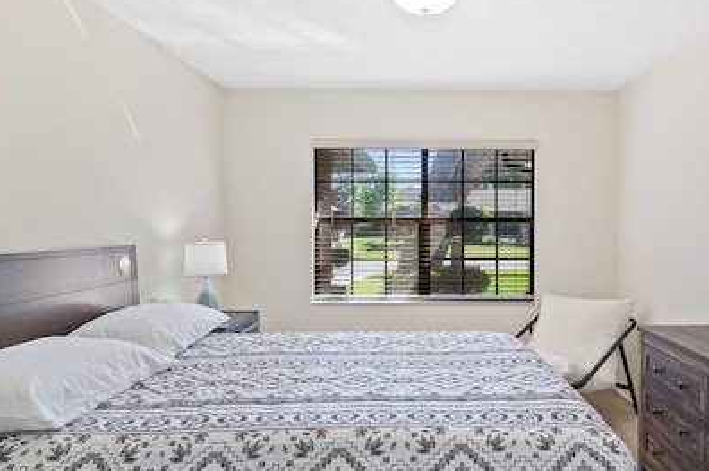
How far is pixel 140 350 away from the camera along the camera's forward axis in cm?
222

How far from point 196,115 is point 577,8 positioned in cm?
280

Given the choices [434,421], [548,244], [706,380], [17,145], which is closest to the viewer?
[434,421]

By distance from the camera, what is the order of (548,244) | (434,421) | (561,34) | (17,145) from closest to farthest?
(434,421) < (17,145) < (561,34) < (548,244)

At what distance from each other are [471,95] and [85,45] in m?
2.78

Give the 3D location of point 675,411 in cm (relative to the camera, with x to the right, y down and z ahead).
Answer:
(155, 85, 225)

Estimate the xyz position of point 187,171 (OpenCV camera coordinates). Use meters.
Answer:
(-1.18, -0.47, 3.88)

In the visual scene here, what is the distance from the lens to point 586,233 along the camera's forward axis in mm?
4150

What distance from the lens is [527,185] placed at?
4.31m

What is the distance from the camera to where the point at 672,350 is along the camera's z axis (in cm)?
228

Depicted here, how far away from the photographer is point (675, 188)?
3.07 metres

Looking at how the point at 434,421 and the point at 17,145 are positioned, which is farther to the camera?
the point at 17,145

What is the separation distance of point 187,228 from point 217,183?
0.64 metres

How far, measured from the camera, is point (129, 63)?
317cm

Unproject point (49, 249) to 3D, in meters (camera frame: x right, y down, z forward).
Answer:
(-1.38, 0.06, 2.56)

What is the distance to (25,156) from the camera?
245 cm

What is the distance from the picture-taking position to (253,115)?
4.47 meters

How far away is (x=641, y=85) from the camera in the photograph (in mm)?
3600

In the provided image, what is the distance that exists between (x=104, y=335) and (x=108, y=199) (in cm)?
89

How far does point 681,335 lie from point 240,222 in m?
3.45

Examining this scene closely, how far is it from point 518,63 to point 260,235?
254cm

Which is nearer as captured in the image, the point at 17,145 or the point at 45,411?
the point at 45,411

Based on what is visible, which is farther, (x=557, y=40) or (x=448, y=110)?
(x=448, y=110)
